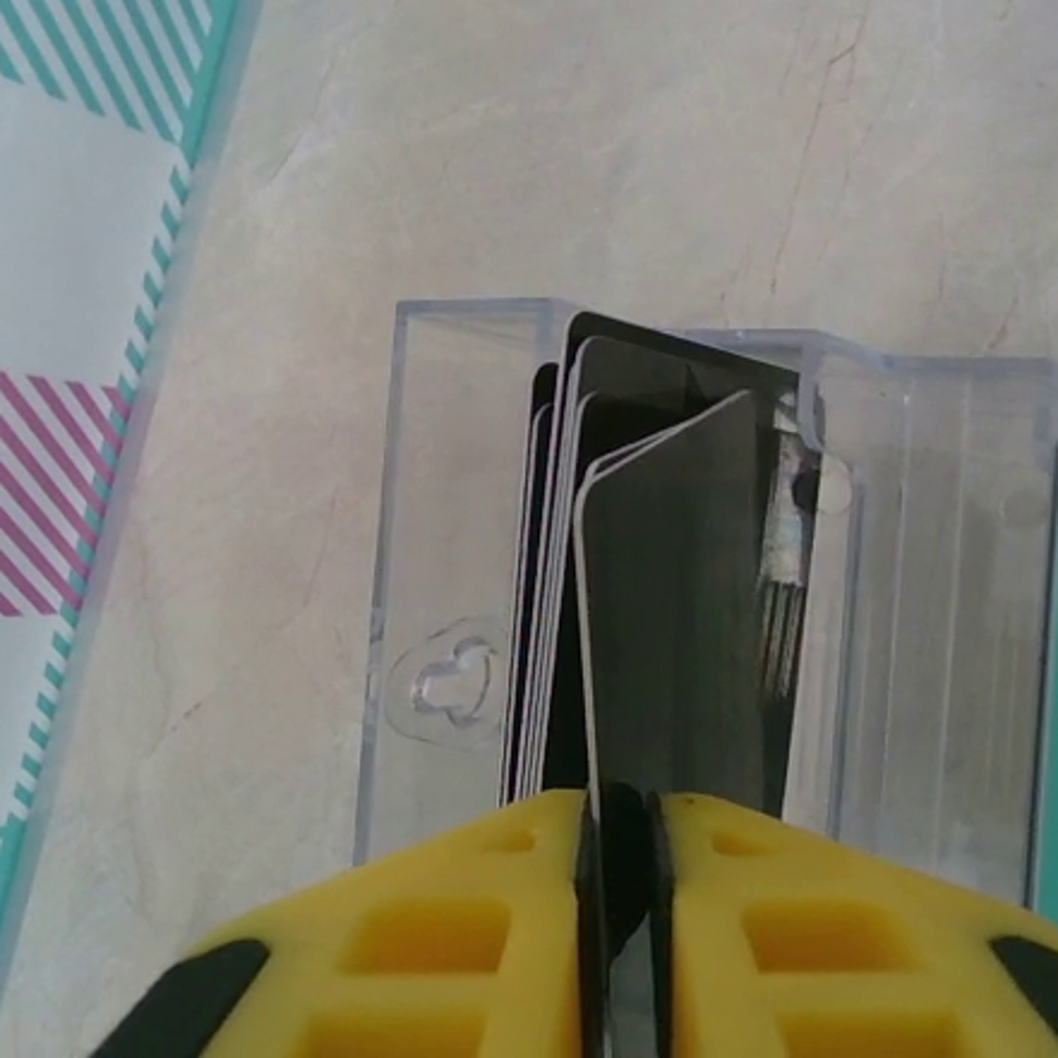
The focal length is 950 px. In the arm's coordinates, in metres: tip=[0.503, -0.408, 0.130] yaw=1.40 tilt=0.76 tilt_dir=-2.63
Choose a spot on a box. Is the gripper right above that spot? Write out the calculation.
Box: pixel (442, 531)
Going straight down, the gripper lands at: (726, 796)
Error right in the image ≈ -0.114 m
Error up in the image ≈ 0.040 m
Image right, in the arm's axes = (cos(yaw), sin(yaw)) = (cos(1.40), sin(1.40)) = (0.170, 0.985)
Image up, in the arm's axes = (-sin(yaw), cos(yaw)) = (-0.985, 0.170)
Move = error right · image right + error up · image up = -0.114 · (0.170, 0.985) + 0.040 · (-0.985, 0.170) = (-0.059, -0.105) m
Goal = tip + move = (0.503, -0.408) + (-0.059, -0.105) = (0.444, -0.513) m
Distance to move = √((-0.059)² + (-0.105)²) = 0.120 m
Lined up (within 0.02 m)? 0.120 ≥ 0.02, so no
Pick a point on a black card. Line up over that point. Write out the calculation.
Black card: pixel (682, 605)
Going straight down, the gripper lands at: (726, 796)
Error right in the image ≈ 0.000 m
Error up in the image ≈ 0.023 m
Image right, in the arm's axes = (cos(yaw), sin(yaw)) = (cos(1.40), sin(1.40)) = (0.170, 0.985)
Image up, in the arm's axes = (-sin(yaw), cos(yaw)) = (-0.985, 0.170)
Move = error right · image right + error up · image up = 0.000 · (0.170, 0.985) + 0.023 · (-0.985, 0.170) = (-0.023, 0.004) m
Goal = tip + move = (0.503, -0.408) + (-0.023, 0.004) = (0.480, -0.404) m
Distance to move = √((-0.023)² + 0.004²) = 0.023 m
Lined up before the move (within 0.02 m)? 0.023 ≥ 0.02, so no
